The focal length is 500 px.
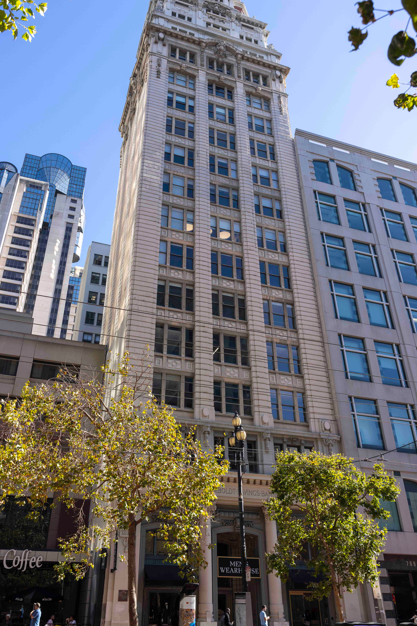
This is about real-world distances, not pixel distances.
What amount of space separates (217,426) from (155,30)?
128ft

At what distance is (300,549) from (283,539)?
1416 mm

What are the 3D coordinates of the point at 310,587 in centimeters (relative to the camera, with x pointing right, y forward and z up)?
(531, 2675, -1428)

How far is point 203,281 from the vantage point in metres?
38.3

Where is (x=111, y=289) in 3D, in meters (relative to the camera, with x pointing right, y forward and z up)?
(-9.52, 49.31, 2.35)

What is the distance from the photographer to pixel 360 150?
51.4 meters

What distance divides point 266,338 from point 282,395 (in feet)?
14.6

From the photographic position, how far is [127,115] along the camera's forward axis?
194 ft

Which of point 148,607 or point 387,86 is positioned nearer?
point 387,86

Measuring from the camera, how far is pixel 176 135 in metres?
44.1

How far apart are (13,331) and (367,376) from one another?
27242mm

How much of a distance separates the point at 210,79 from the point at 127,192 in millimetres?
13858

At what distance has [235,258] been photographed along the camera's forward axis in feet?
134

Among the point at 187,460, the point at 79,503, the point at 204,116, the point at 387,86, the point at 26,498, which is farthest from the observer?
the point at 204,116

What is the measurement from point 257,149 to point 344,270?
46.3ft

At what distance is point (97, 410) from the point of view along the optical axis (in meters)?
20.1

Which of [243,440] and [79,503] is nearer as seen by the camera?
[243,440]

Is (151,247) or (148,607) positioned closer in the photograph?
(148,607)

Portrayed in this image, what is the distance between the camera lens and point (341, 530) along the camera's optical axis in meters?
23.7

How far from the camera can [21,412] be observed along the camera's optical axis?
18742 mm

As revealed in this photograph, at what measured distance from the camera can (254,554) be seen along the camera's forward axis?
31.6 m

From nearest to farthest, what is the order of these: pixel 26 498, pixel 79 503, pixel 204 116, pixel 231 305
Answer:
pixel 26 498 < pixel 79 503 < pixel 231 305 < pixel 204 116

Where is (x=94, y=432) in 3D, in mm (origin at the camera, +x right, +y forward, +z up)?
(-5960, 26372, -6225)
